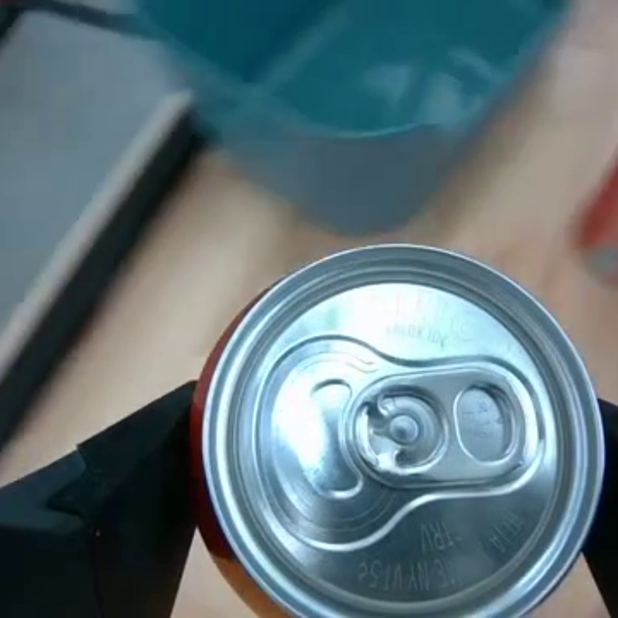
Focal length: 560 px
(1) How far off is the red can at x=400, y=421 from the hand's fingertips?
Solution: 3.2 cm
